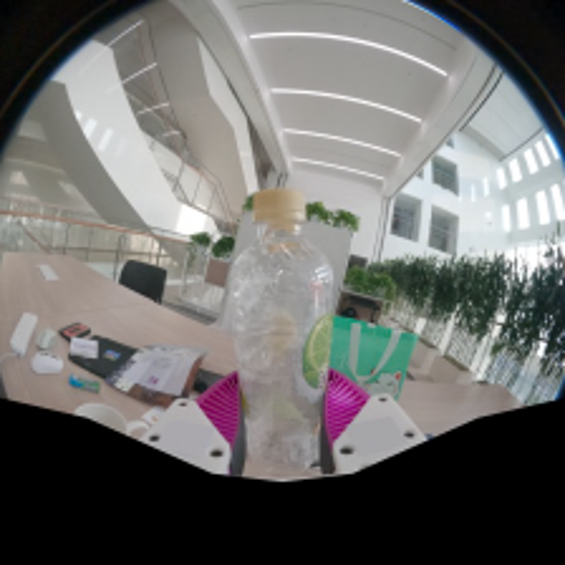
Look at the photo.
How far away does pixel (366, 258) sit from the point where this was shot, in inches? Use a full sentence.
Along the camera's viewing axis, pixel (366, 258) is 265.9 inches out.
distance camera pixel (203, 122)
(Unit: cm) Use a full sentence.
Pixel (203, 122) lies at roughly 455.7 centimetres from the camera.
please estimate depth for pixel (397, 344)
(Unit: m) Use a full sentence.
The depth of pixel (397, 344) is 0.470 metres.
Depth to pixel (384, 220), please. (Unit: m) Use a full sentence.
Pixel (384, 220) is at a depth of 6.431 metres.
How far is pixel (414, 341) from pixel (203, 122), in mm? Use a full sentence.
The distance of pixel (414, 341) from pixel (203, 122) is about 6583 millimetres.
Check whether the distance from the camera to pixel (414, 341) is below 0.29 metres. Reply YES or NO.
NO
